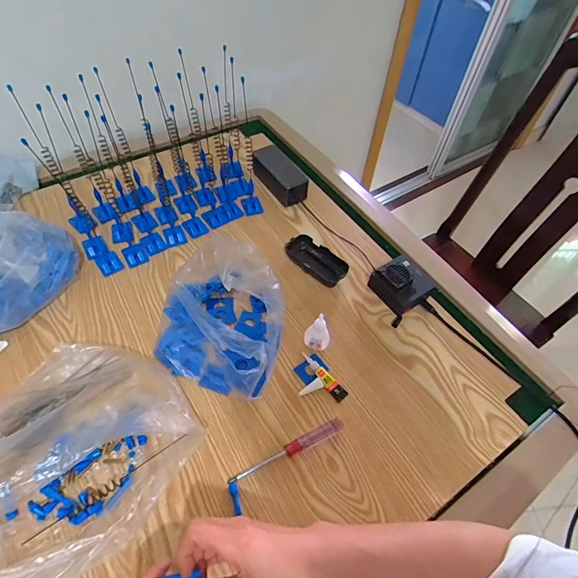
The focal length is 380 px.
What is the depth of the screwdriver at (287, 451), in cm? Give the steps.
Edge pixels: (228, 484), (342, 422)
True span across the view ≈ 15.7 cm
Apparent span = √((342 − 228)² + (484 − 422)²) = 130 px
Depth = focal length × true span / apparent span = 380 × 15.7 / 130 = 45.9 cm
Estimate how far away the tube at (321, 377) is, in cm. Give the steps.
Edge pixels: (303, 352), (303, 394)
True span across the view ≈ 5.8 cm
Apparent span = 394 − 352 = 42 px
Depth = focal length × true span / apparent span = 380 × 5.8 / 42 = 52.5 cm
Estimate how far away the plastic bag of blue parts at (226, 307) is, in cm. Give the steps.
Edge pixels: (246, 242), (205, 388)
True span across the view ≈ 20.5 cm
Apparent span = √((246 − 205)² + (388 − 242)²) = 152 px
Depth = focal length × true span / apparent span = 380 × 20.5 / 152 = 51.2 cm
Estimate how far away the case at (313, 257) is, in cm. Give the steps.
Edge pixels: (289, 240), (343, 278)
True span across the view ≈ 11.1 cm
Apparent span = √((343 − 289)² + (278 − 240)²) = 66 px
Depth = focal length × true span / apparent span = 380 × 11.1 / 66 = 63.9 cm
